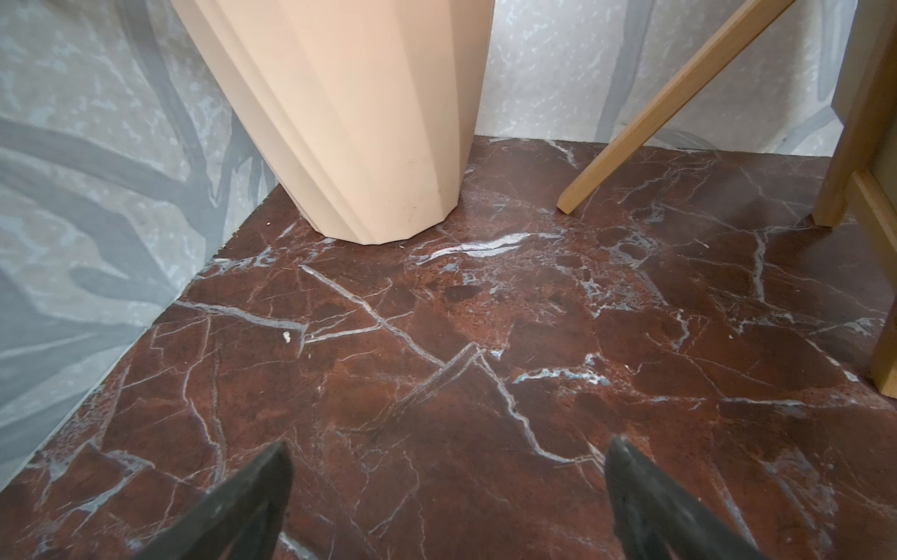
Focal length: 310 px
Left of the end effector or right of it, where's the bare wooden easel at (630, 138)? right
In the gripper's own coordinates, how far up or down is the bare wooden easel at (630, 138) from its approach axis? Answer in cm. up 7.0 cm
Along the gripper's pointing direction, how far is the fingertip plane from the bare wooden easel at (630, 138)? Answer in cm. 18.5 cm
